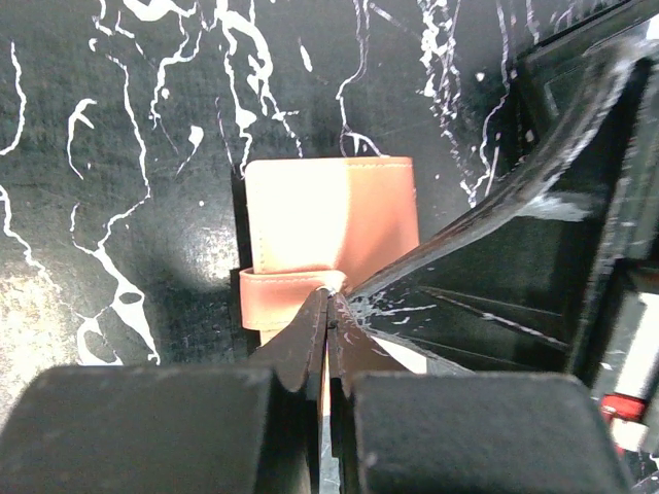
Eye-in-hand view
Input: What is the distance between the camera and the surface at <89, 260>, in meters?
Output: The camera is 0.140 meters from the surface at <89, 260>.
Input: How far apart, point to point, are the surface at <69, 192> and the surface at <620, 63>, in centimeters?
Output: Approximately 16.1 centimeters.
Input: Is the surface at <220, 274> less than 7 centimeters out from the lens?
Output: no
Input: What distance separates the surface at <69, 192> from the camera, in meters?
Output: 0.137 meters from the camera.
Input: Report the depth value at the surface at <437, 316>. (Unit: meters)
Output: The camera is 0.138 meters from the surface at <437, 316>.
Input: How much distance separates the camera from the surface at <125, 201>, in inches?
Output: About 5.7 inches.
